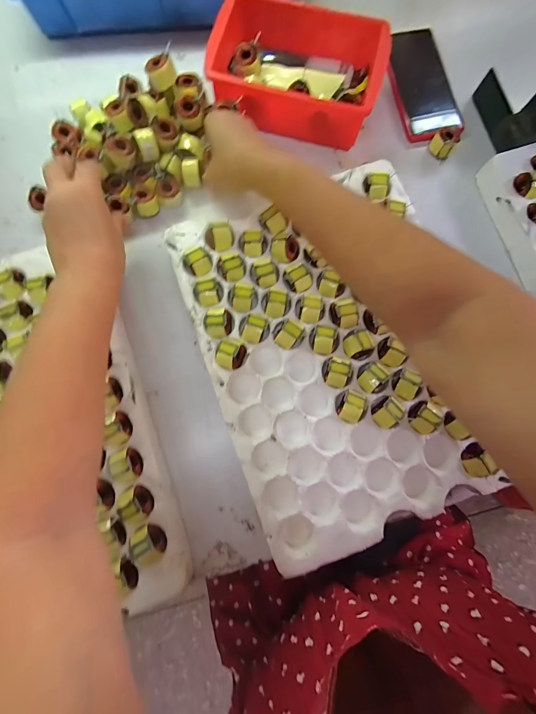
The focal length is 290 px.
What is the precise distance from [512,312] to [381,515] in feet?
0.726

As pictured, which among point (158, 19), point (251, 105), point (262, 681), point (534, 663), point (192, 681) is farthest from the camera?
point (192, 681)

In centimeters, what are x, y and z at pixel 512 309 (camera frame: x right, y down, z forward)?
(13.4, -2.6, 16.1)

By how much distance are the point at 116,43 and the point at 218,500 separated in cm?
63.1

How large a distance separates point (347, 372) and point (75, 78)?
0.543 meters

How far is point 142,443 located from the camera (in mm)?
297

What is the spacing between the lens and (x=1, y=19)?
0.399 meters

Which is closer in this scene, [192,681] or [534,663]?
[534,663]

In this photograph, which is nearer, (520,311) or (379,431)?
(520,311)

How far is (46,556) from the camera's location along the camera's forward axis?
0.526 ft

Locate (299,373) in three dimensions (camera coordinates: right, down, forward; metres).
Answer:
(0.036, 0.019, 0.335)

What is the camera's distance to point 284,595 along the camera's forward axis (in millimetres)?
373

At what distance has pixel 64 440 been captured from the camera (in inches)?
7.61

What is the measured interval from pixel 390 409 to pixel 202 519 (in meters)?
0.227

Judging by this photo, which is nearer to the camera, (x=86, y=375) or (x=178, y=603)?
(x=86, y=375)

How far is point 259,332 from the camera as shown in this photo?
1.010ft

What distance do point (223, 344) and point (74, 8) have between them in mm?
475

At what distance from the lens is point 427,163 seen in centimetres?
39.6

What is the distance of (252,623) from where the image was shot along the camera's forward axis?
38.4 centimetres

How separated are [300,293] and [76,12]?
46.4 cm

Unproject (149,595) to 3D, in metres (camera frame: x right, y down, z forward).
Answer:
(-0.108, 0.218, 0.268)

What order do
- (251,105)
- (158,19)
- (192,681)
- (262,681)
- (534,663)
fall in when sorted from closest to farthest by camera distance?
(534,663)
(262,681)
(251,105)
(158,19)
(192,681)

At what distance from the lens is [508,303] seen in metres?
0.161
